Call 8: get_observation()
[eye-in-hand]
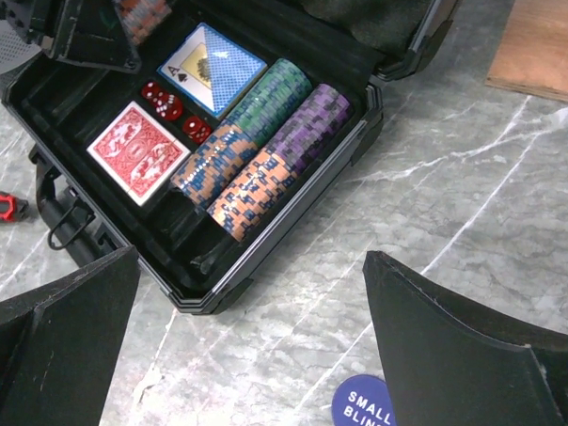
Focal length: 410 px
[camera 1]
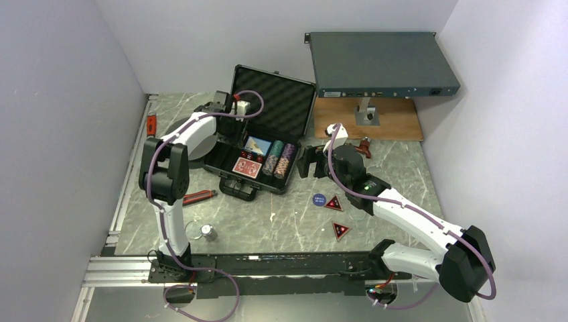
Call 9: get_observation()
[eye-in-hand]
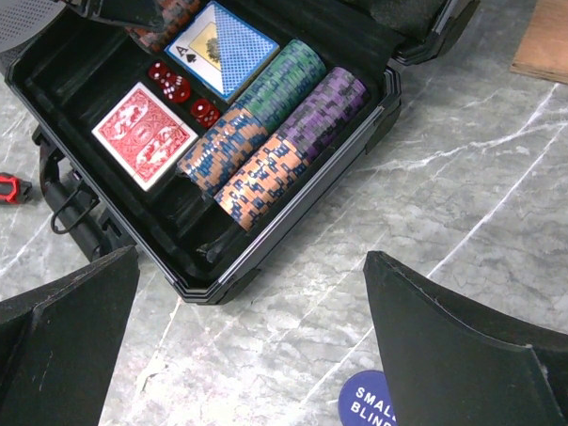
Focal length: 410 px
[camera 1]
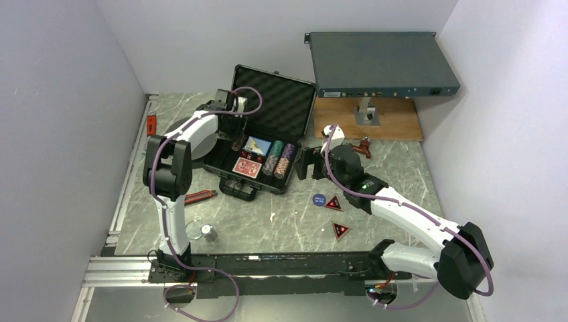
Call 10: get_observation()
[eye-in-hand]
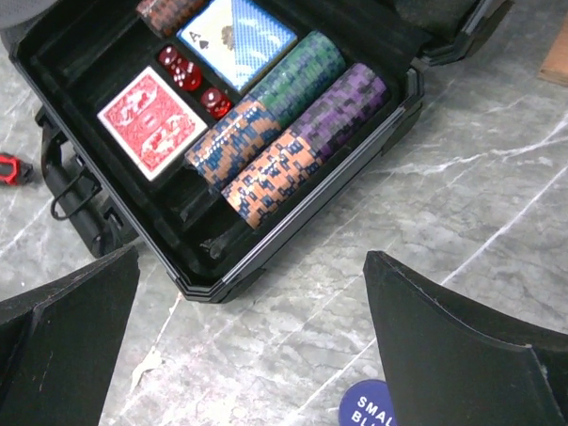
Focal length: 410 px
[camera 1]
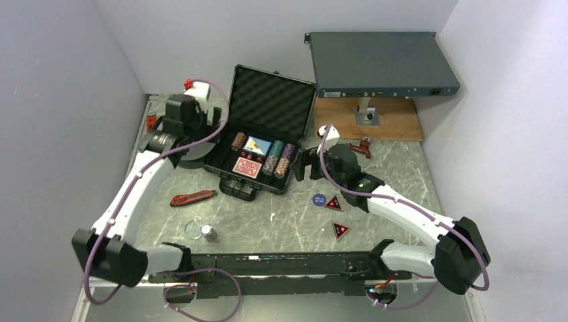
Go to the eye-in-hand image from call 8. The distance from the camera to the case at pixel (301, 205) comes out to 298 millimetres.
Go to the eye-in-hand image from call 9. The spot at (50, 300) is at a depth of 92 millimetres.
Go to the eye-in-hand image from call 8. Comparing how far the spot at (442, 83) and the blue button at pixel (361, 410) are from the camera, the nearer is the blue button at pixel (361, 410).
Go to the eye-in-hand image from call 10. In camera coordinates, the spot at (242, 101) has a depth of 305 millimetres.
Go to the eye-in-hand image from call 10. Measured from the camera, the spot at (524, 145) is 292 millimetres away.
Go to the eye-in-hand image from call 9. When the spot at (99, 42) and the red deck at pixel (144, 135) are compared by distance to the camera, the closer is the red deck at pixel (144, 135).
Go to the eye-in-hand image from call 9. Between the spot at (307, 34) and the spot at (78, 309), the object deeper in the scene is the spot at (307, 34).
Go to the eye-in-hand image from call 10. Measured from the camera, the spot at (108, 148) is 326 millimetres away.
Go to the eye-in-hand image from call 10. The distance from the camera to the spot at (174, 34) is 361 millimetres.
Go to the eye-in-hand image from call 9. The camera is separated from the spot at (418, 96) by 328 millimetres.
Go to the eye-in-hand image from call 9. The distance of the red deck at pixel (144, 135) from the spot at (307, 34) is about 161 millimetres.
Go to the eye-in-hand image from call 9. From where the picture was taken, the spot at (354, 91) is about 296 millimetres away.
